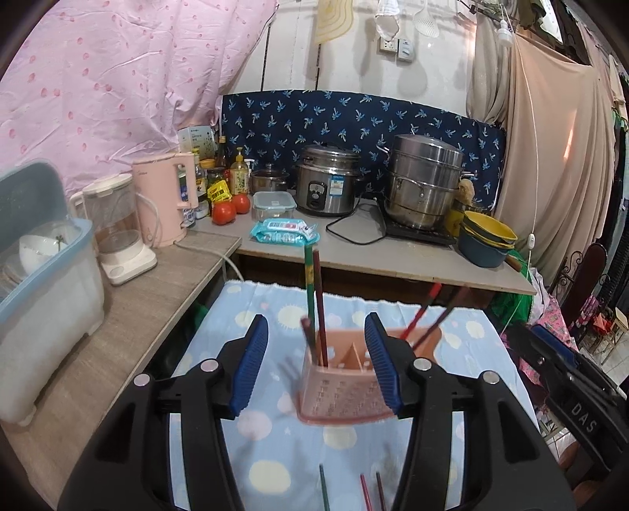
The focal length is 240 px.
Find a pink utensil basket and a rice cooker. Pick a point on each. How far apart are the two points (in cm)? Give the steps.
Pink utensil basket: pixel (346, 386), depth ~ 24.1 cm
Rice cooker: pixel (328, 181), depth ~ 85.2 cm
Gap across the image ~ 41.6 cm
Depth gap = 85.2 - 24.1 = 61.1 cm
Straight-line distance = sqrt(gap across the image**2 + depth gap**2) = sqrt(41.6**2 + 61.1**2) = 73.9 cm
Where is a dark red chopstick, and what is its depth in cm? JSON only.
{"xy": [319, 310], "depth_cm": 26.0}
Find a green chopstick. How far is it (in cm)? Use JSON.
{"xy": [310, 291], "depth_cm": 25.0}
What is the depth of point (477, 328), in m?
0.49
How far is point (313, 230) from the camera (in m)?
0.76
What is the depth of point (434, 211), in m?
0.79
